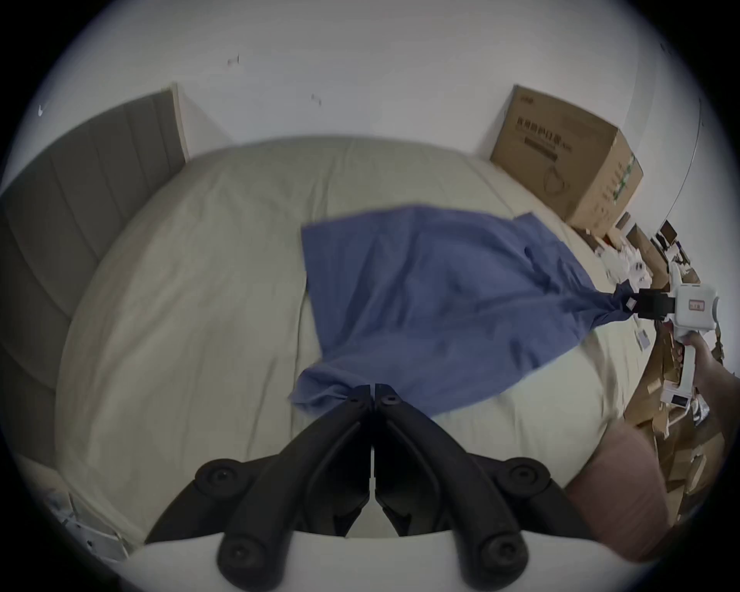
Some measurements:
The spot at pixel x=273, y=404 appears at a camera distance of 6.4 inches.
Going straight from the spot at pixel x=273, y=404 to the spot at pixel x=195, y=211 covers 14.8 inches.
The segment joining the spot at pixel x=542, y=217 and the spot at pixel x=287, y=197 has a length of 26.8 inches.
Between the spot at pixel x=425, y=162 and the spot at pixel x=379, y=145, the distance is 6.5 inches.
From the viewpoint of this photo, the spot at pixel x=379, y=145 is 22.9 inches away.
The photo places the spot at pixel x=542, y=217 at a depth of 19.5 inches.
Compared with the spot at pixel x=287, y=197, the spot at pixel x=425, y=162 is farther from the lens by 7.8 inches.
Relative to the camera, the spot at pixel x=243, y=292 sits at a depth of 8.7 inches.
